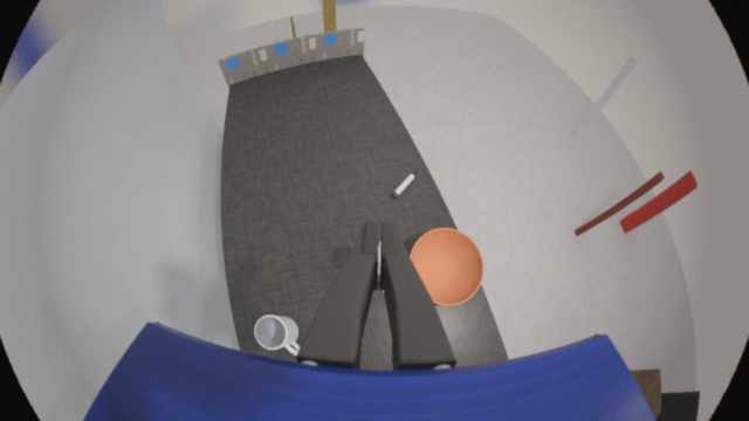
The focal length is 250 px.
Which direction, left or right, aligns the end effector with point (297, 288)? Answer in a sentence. With the gripper as reference, point (297, 288) sits to the left.
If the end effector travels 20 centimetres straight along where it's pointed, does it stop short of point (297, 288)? Yep.
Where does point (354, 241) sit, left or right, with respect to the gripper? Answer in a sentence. The side of the gripper that point (354, 241) is on is the left.
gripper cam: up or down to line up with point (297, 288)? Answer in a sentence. Going by the hand-eye camera, the hand must shift toward point (297, 288) down.
